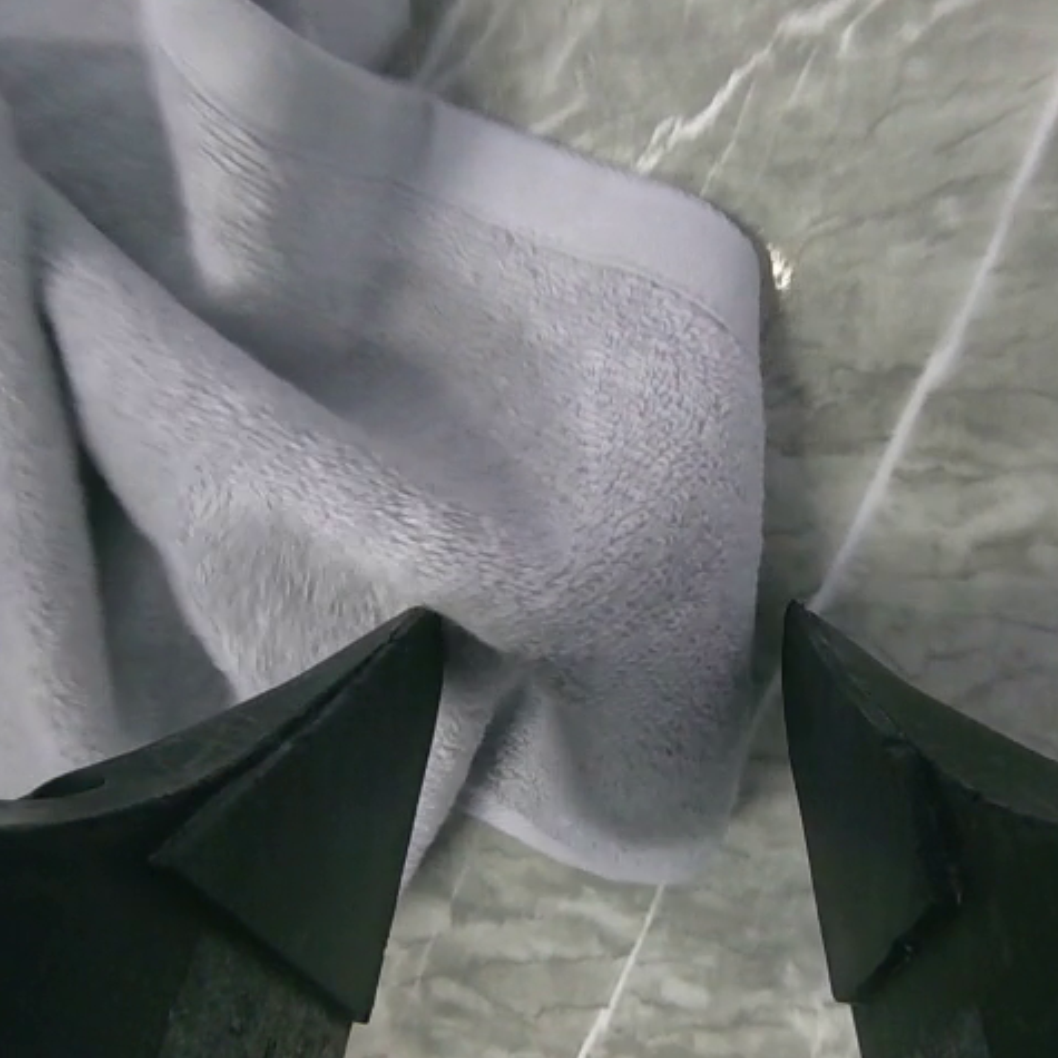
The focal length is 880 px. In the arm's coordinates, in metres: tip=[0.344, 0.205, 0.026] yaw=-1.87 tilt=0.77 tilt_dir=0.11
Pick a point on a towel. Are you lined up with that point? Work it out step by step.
Towel: pixel (297, 355)
Where the gripper would land if lowered straight down: (607, 631)
Gap right in the picture ≈ -0.061 m
Gap up in the picture ≈ 0.046 m
Picture right, in the arm's axes = (cos(yaw), sin(yaw)) = (cos(-1.87), sin(-1.87)) = (-0.295, -0.956)
Picture up, in the arm's axes = (-sin(yaw), cos(yaw)) = (0.956, -0.295)
Move = gap right * picture right + gap up * picture up = -0.061 * (-0.295, -0.956) + 0.046 * (0.956, -0.295) = (0.062, 0.045) m
New position = tip + move = (0.344, 0.205) + (0.062, 0.045) = (0.406, 0.250) m
Distance to move = sqrt(0.062^2 + 0.045^2) = 0.077 m
Lined up (within 0.02 m)? 0.077 >= 0.02, so no
